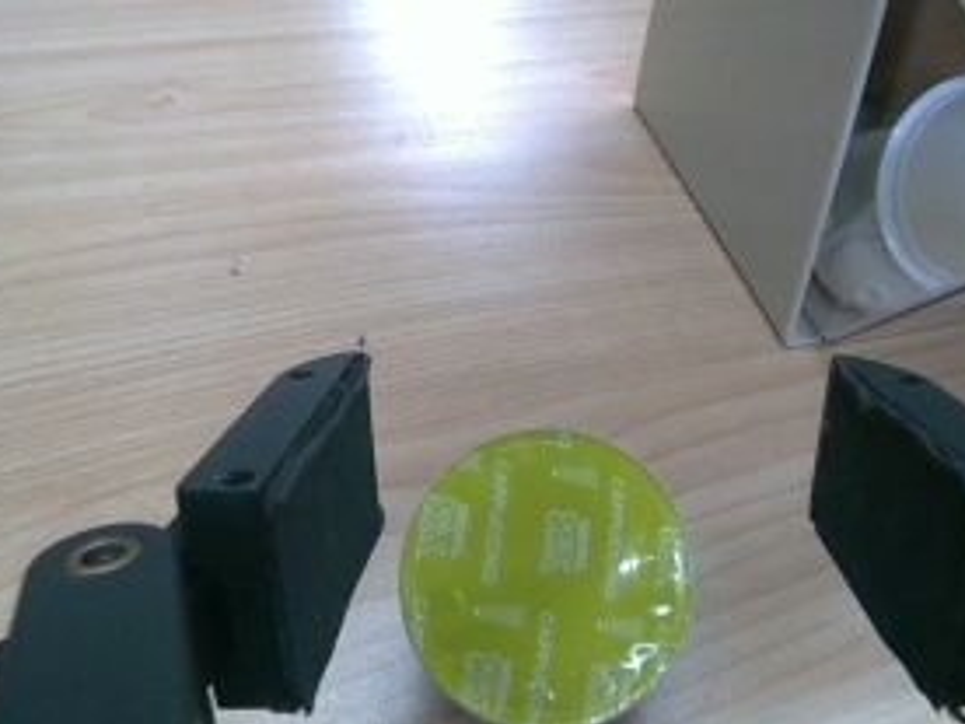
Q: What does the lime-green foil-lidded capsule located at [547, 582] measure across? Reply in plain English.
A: That'd be about 5 cm.
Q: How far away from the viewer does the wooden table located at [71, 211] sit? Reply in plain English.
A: Maybe 23 cm.
